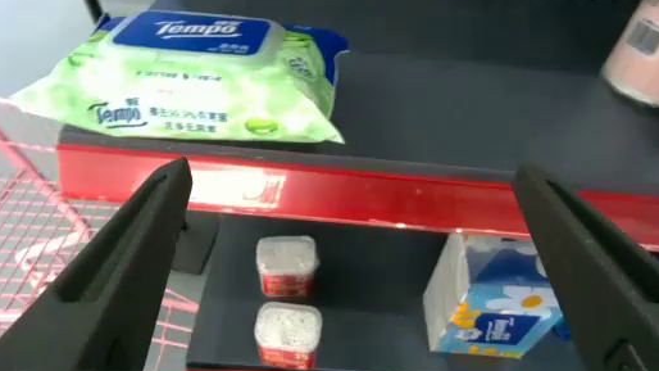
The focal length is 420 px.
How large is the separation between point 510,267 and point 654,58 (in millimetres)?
248

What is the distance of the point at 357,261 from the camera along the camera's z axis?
28.25 inches

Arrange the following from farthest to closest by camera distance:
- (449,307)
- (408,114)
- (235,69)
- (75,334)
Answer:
1. (449,307)
2. (408,114)
3. (235,69)
4. (75,334)

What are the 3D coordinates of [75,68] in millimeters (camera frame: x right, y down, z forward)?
(-162, -74, 262)

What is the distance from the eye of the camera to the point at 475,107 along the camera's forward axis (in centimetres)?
36.3

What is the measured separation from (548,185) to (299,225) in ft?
2.132

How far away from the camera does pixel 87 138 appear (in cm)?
28.2

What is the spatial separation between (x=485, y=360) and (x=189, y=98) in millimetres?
576

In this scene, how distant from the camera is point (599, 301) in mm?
88

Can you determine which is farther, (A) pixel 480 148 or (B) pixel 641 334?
(A) pixel 480 148

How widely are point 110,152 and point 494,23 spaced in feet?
1.306

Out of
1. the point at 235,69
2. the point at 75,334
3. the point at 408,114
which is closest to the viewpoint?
the point at 75,334

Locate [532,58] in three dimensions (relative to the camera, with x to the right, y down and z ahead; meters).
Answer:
(0.199, -0.125, 0.413)

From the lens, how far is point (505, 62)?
406 millimetres

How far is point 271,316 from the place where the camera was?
1.877ft

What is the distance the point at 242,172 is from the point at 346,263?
0.457m

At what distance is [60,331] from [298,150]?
0.250m

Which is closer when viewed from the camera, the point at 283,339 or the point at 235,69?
the point at 235,69

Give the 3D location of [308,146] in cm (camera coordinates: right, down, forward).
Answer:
(-1.7, -2.9, 31.8)

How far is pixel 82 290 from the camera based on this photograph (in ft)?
0.272

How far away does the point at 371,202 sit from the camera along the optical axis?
293 millimetres

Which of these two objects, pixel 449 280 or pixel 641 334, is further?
pixel 449 280

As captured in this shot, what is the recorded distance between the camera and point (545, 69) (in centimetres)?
40.0
